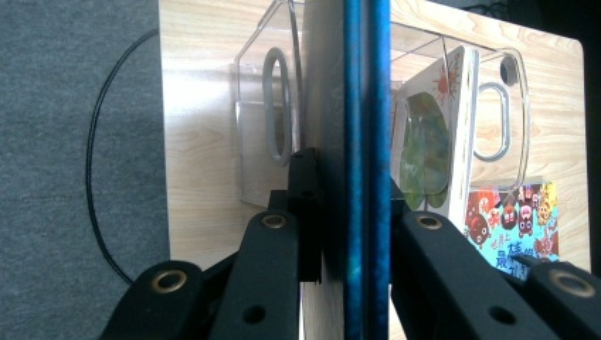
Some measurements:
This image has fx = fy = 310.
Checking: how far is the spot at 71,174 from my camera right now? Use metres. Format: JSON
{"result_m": 0.789}
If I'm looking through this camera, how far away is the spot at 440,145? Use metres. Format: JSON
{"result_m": 0.291}
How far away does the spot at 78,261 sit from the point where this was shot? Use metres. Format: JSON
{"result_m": 0.795}
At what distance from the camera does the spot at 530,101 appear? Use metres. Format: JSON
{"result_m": 0.552}
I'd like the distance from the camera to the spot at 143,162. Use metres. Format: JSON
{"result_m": 0.861}
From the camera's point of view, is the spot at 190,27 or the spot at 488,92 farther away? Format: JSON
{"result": "spot at 488,92"}
